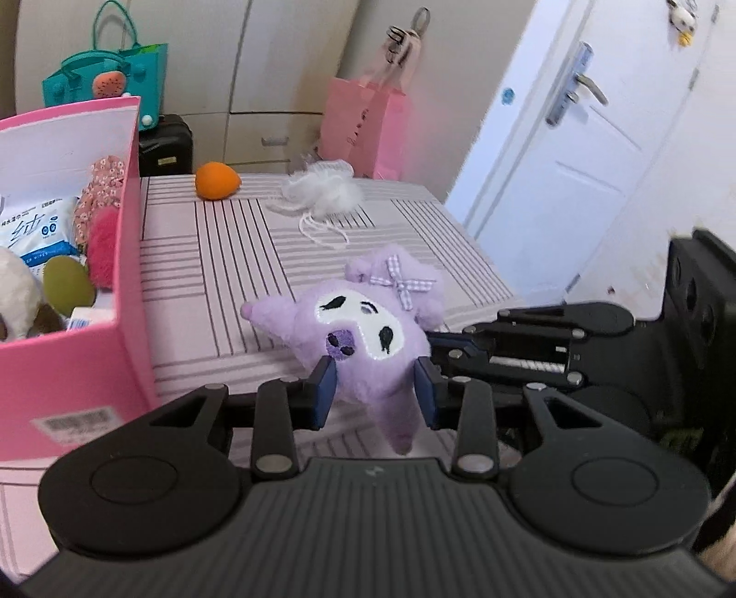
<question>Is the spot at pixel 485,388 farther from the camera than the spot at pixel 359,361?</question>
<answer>no</answer>
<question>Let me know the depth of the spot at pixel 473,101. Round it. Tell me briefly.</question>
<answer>That's 61 centimetres.</answer>
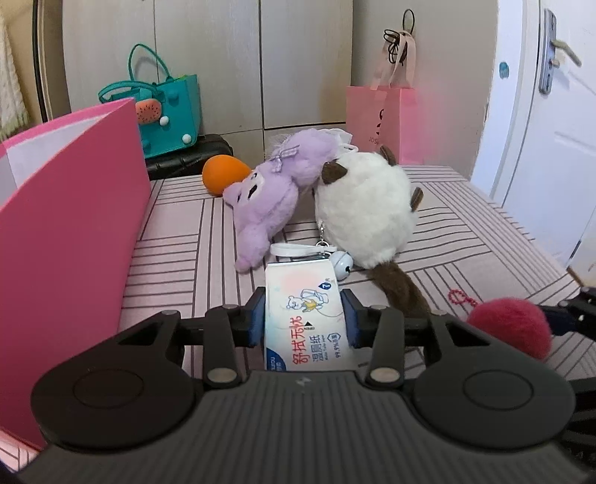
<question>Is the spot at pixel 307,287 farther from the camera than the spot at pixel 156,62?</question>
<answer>no</answer>
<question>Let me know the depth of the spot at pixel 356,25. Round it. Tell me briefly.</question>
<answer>That's 85 centimetres.</answer>
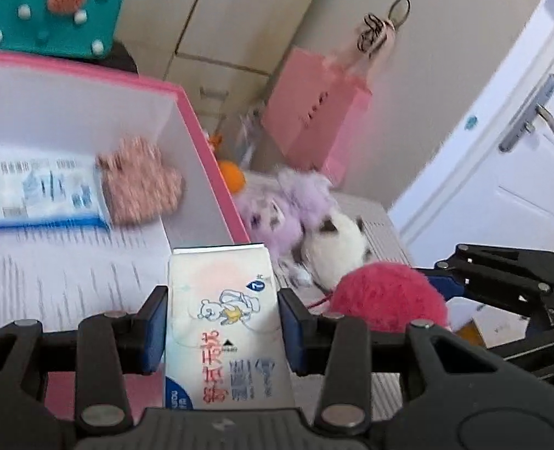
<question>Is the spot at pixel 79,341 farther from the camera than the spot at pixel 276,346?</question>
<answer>no</answer>
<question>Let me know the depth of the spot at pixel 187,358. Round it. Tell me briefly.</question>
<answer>That's 13 centimetres.</answer>
